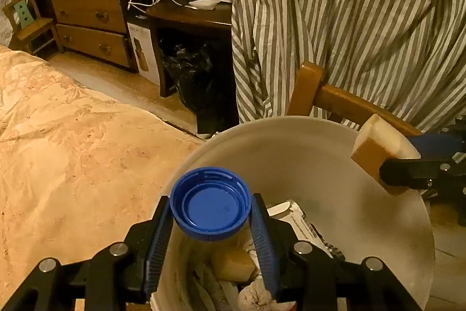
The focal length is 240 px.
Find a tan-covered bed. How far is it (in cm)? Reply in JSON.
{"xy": [31, 168], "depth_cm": 22.7}
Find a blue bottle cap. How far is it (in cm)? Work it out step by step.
Location: (210, 203)
Edges: (194, 169), (228, 238)
Size in the image = √((228 - 194)² + (238 - 169)²) = 77 px
Physical size ≈ 3.8 cm
Distance = focal length · physical size / size in the image = 240 · 3.8 / 77 = 11.8 cm
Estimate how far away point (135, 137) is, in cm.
25.7
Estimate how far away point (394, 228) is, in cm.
20.0
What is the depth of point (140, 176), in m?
0.227
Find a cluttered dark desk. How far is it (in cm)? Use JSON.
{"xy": [194, 13], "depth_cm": 72.3}
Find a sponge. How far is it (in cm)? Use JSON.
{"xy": [372, 147], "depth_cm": 13.9}
